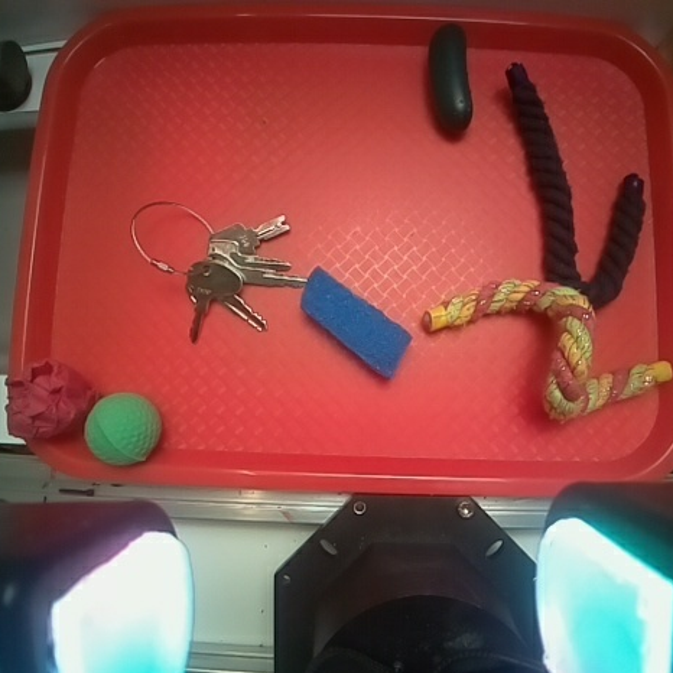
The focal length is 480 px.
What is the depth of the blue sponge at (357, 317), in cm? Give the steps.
Real size ≈ 2.9 cm
Opposite edges: (339, 342), (368, 303)
Size in pixels = √((368 - 339)² + (342 - 303)²) = 49 px
Depth = focal length · real size / size in pixels = 480 · 2.9 / 49 = 28.4 cm
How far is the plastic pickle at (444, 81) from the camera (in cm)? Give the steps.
Real size ≈ 2.4 cm
Opposite edges: (429, 83), (468, 79)
Size in pixels = √((468 - 429)² + (83 - 79)²) = 39 px
Depth = focal length · real size / size in pixels = 480 · 2.4 / 39 = 29.5 cm
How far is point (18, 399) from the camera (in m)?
0.256
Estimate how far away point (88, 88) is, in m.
0.311
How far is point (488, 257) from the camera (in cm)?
29.5
